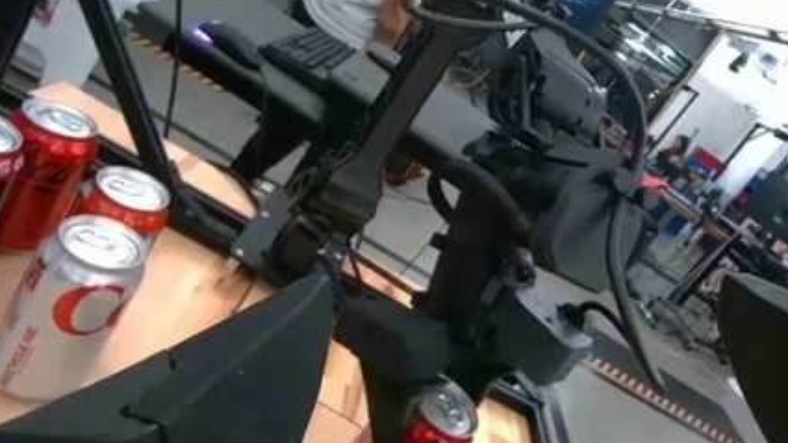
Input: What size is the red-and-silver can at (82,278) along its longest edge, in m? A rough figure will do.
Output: approximately 0.13m
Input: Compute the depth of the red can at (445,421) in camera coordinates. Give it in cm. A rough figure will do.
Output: approximately 38cm
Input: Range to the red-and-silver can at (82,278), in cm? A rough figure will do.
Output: approximately 38cm
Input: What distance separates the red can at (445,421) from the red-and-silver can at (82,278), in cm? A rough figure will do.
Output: approximately 25cm
